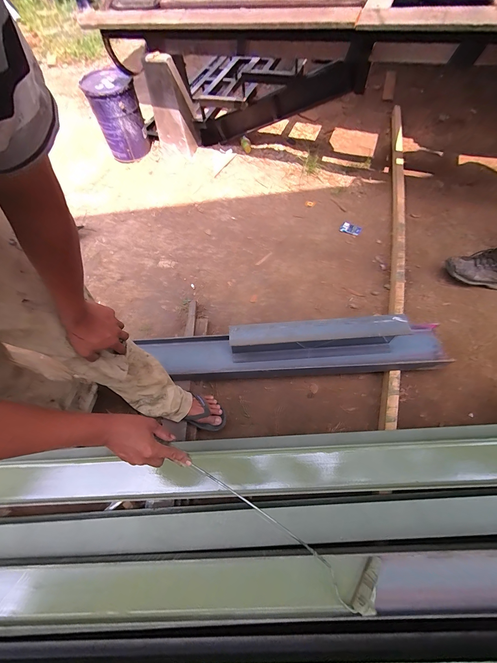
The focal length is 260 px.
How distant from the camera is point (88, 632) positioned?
1.752 ft

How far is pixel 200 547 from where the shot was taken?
0.609m

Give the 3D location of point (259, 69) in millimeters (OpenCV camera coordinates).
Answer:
(58, -1462, 1455)

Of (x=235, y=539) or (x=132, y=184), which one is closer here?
(x=235, y=539)

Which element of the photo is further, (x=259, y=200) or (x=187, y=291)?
(x=259, y=200)

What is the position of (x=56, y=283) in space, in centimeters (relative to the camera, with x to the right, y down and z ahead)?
(-30.4, -7.6, 39.9)

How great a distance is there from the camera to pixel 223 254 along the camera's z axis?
1354 mm

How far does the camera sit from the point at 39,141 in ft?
0.767

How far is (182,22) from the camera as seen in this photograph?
3.728ft

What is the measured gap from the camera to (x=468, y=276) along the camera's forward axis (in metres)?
1.177

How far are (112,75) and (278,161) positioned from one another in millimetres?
1098

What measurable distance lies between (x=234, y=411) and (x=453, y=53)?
170.5 cm

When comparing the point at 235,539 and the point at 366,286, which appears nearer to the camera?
the point at 235,539

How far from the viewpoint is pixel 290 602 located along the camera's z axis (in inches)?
20.42

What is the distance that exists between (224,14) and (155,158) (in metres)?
0.850

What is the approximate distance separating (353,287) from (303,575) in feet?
3.511

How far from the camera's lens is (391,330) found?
2.775 ft

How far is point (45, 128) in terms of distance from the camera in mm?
233

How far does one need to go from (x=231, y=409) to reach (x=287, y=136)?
75.05 inches

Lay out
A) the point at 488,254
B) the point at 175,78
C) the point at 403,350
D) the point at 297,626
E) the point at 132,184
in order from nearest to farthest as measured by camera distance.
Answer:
the point at 297,626
the point at 403,350
the point at 488,254
the point at 175,78
the point at 132,184

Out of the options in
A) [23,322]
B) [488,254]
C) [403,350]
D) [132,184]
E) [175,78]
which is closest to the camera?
[23,322]

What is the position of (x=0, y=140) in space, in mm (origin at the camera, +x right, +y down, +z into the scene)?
(-201, -154, 204)

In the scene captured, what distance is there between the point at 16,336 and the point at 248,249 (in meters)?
1.078
